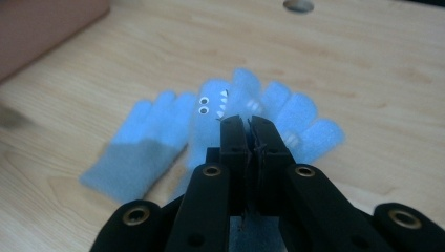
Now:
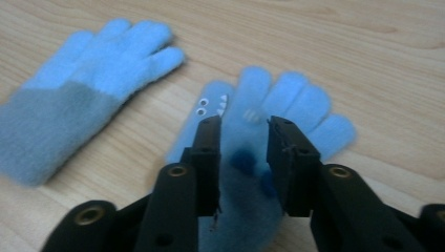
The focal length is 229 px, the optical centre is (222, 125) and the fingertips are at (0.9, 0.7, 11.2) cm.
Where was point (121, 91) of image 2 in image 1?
[178, 144]
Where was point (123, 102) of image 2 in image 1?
[180, 151]
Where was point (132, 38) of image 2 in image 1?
[179, 106]
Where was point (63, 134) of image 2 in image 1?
[147, 173]
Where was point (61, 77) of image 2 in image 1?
[137, 135]
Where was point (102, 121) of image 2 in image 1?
[169, 164]
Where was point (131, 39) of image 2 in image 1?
[179, 107]
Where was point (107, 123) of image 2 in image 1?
[171, 165]
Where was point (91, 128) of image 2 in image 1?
[163, 169]
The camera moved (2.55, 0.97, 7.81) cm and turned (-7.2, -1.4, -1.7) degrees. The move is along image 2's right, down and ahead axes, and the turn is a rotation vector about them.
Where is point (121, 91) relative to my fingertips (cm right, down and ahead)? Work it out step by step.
Match in image 1: (178, 144)
Lens distortion: small
Without the rotation = (178, 144) rotated by (7.2, 1.4, 1.7) degrees = (184, 114)
Parallax in x = 184 - 121 = 63 px
Pixels from centre = 184 - 222 = -38 px
Depth = (focal length * move right - pixels from centre * move ahead) / parallax = (229 * 2.55 - (-38) * 7.81) / 63 = (583.95 - (-296.78)) / 63 = 880.73 / 63 = 14.0 cm
Right of the camera = (x - centre x) * depth / focal length = (121 - 222) * 14.0 / 229 = -6.2 cm
Down from the camera = (y - centre y) * depth / focal length = (91 - 125) * 14.0 / 229 = -2.1 cm
From the fingertips = (right, down, depth) - fingertips = (-6.2, -2.1, 14.0) - (0.9, 0.7, 11.2) = (-7.1, -2.8, 2.8) cm
Is that point where the fingertips would close? no
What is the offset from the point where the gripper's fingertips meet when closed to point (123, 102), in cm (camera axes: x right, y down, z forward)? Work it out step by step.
Match in image 1: (180, 151)
Lens distortion: small
Without the rotation = (180, 151) rotated by (7.2, 1.4, 1.7) degrees = (186, 121)
Parallax in x = 186 - 123 = 63 px
Pixels from centre = 186 - 222 = -36 px
Depth = (focal length * move right - pixels from centre * move ahead) / parallax = (229 * 2.55 - (-36) * 7.81) / 63 = (583.95 - (-281.16)) / 63 = 865.11 / 63 = 13.7 cm
Right of the camera = (x - centre x) * depth / focal length = (123 - 222) * 13.7 / 229 = -5.9 cm
Down from the camera = (y - centre y) * depth / focal length = (102 - 125) * 13.7 / 229 = -1.4 cm
From the fingertips = (right, down, depth) - fingertips = (-5.9, -1.4, 13.7) - (0.9, 0.7, 11.2) = (-6.8, -2.1, 2.5) cm
Is that point where the fingertips would close? no
